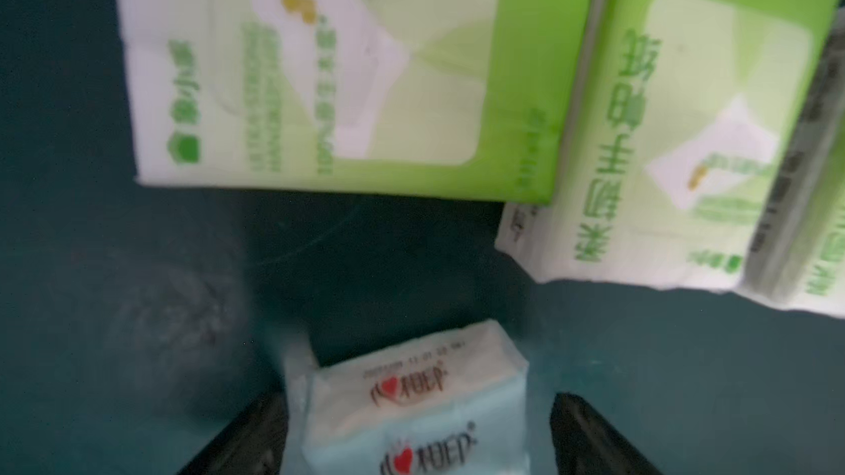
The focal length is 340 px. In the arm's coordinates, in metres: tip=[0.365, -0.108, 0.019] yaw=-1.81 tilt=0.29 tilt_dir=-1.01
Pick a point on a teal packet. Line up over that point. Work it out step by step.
Teal packet: pixel (413, 454)
Where the gripper would land: (421, 416)
Gap right in the picture ≈ -0.006 m
Gap up in the picture ≈ 0.010 m (measured parallel to the ground, though from here the point appears below the landing spot)
Picture right, in the arm's axes = (cos(yaw), sin(yaw)) = (cos(-1.81), sin(-1.81)) = (-0.237, -0.972)
Picture up, in the arm's axes = (-sin(yaw), cos(yaw)) = (0.972, -0.237)
Move = gap right × picture right + gap up × picture up = -0.006 × (-0.237, -0.972) + 0.010 × (0.972, -0.237) = (0.011, 0.003) m
Target = tip + move = (0.365, -0.108) + (0.011, 0.003) = (0.376, -0.105) m
Distance to move = √(0.011² + 0.003²) = 0.011 m
Lined up before moving (within 0.02 m)? 0.011 < 0.02, so yes
